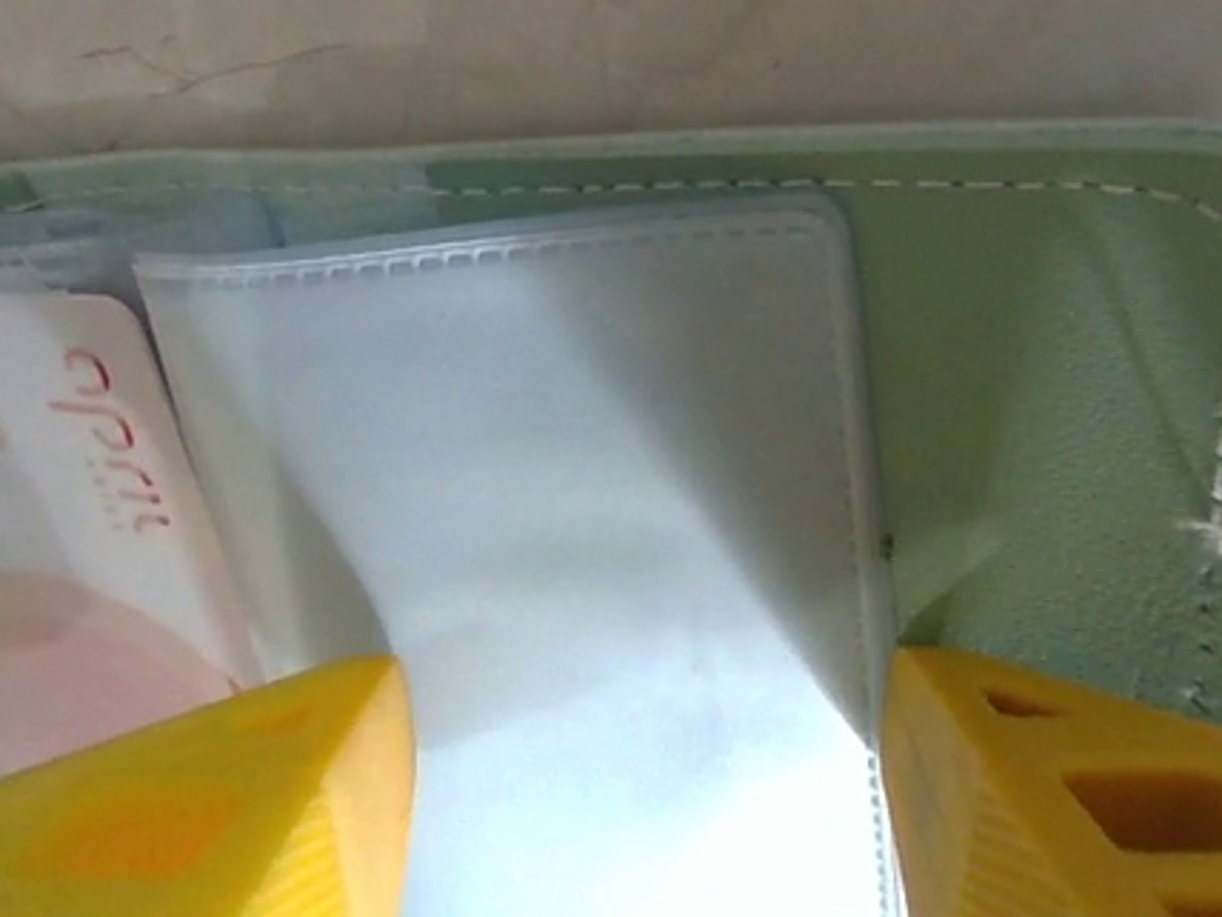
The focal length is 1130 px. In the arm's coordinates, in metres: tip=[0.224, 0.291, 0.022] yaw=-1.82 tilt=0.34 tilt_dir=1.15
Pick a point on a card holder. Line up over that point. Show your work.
Card holder: at (546, 458)
Spot straight below the gripper: (652, 699)
Error right in the picture ≈ -0.008 m
Error up in the picture ≈ 0.023 m
Picture right, in the arm's axes = (cos(yaw), sin(yaw)) = (cos(-1.82), sin(-1.82)) = (-0.247, -0.969)
Picture up, in the arm's axes = (-sin(yaw), cos(yaw)) = (0.969, -0.247)
Move = error right · picture right + error up · picture up = -0.008 · (-0.247, -0.969) + 0.023 · (0.969, -0.247) = (0.024, 0.002) m
Goal = tip + move = (0.224, 0.291) + (0.024, 0.002) = (0.248, 0.293) m
Distance to move = √(0.024² + 0.002²) = 0.024 m
Lined up before moving (within 0.02 m)? 0.024 ≥ 0.02, so no
